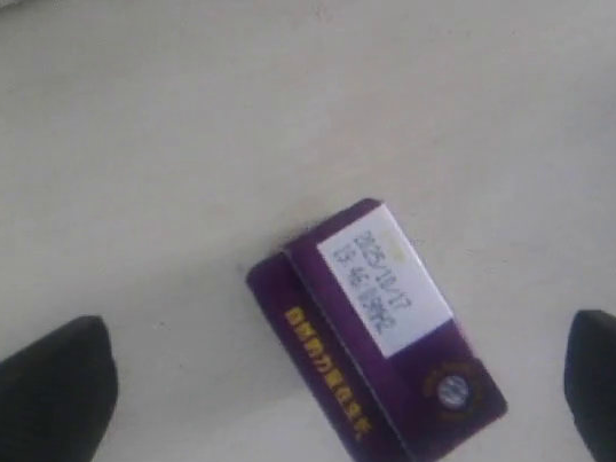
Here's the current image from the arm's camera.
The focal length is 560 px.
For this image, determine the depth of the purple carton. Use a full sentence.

From the viewpoint of this photo, the purple carton is 106 mm away.

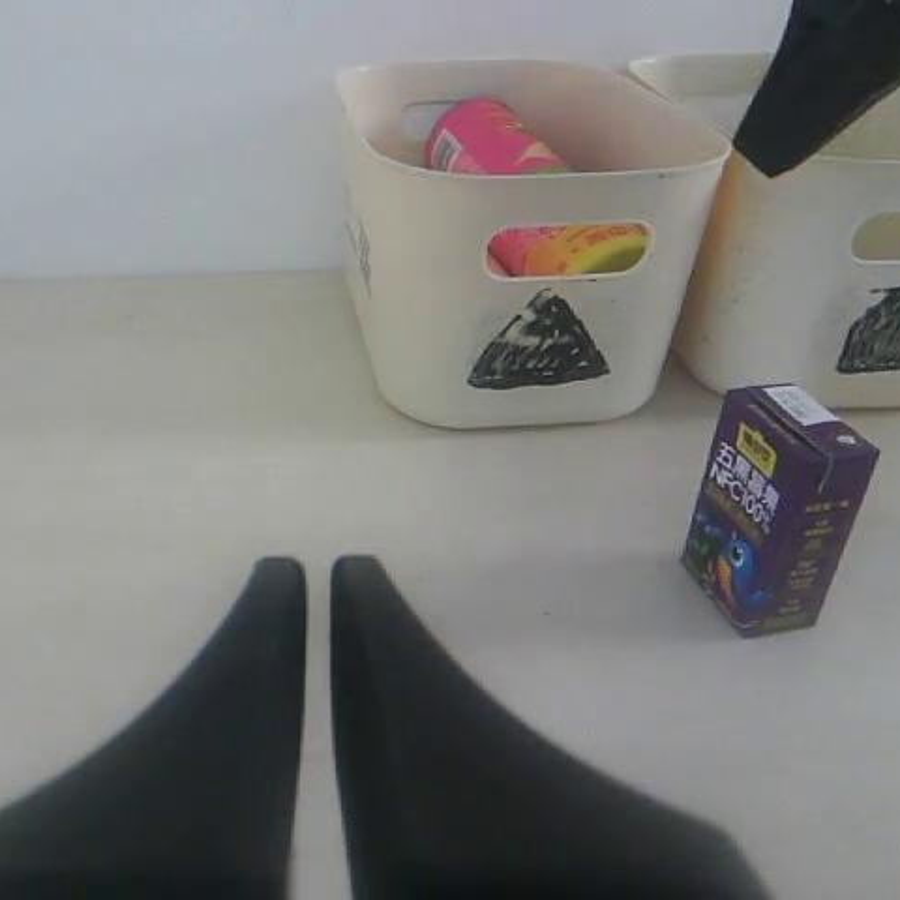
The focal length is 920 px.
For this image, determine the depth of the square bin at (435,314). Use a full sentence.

From the viewpoint of this photo, the square bin at (435,314) is 457 mm away.

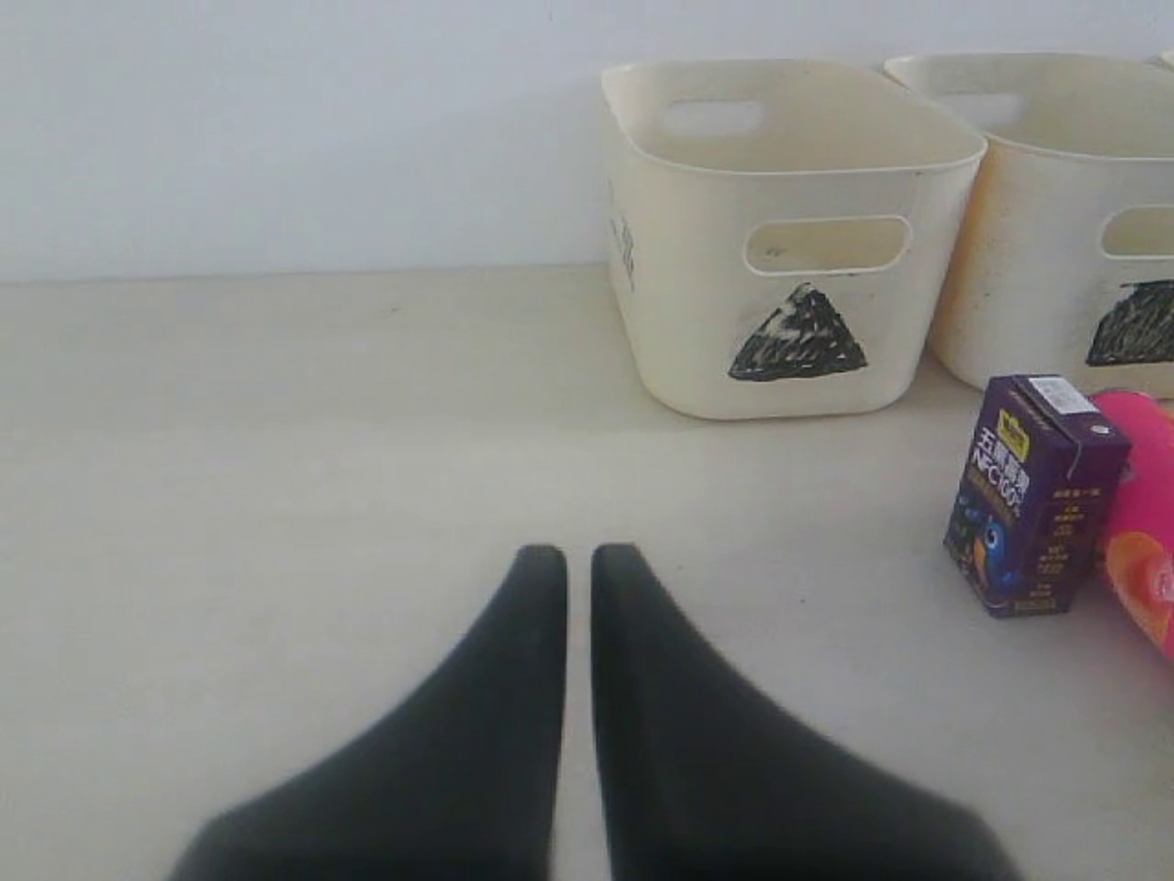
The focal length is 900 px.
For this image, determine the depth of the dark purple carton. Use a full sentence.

From the viewpoint of this photo, the dark purple carton is 339 mm away.

